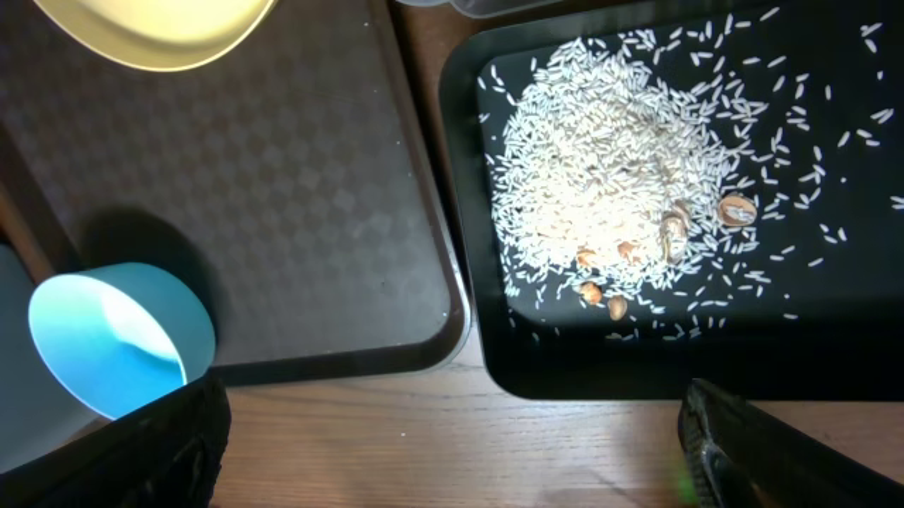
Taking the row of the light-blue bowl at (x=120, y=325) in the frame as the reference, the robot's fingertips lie below it.
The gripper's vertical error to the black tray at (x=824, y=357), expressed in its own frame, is 7.7 cm down.
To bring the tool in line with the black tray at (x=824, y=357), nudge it right.
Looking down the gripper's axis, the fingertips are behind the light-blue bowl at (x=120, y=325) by 22.2 cm.
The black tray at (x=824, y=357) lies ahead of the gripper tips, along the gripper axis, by 12.2 cm.
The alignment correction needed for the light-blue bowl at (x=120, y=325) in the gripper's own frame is 25.4 cm to the left and 12.6 cm down.
